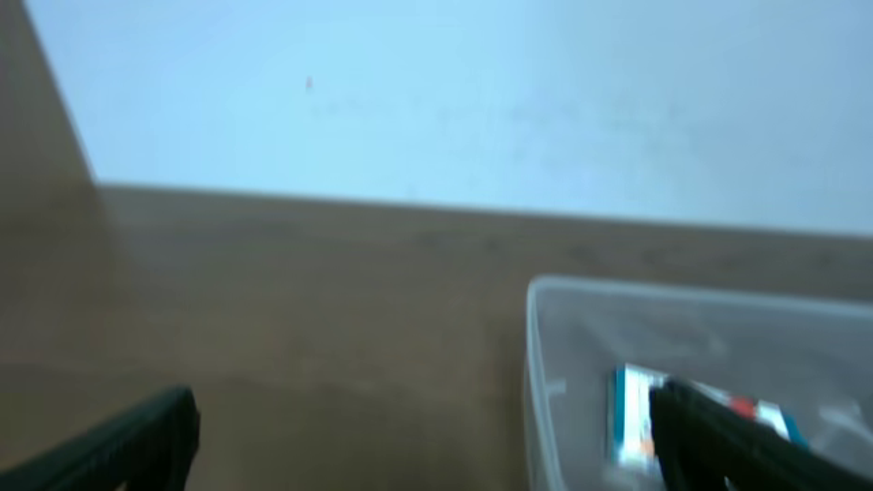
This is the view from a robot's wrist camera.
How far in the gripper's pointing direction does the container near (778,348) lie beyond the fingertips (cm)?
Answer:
roughly 24.6 cm
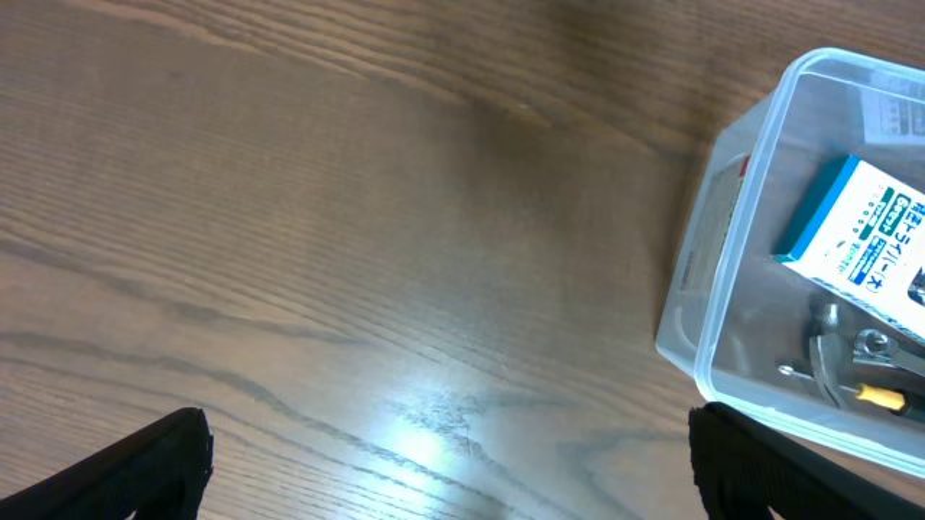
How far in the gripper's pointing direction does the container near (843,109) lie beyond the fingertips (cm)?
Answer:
roughly 21.6 cm
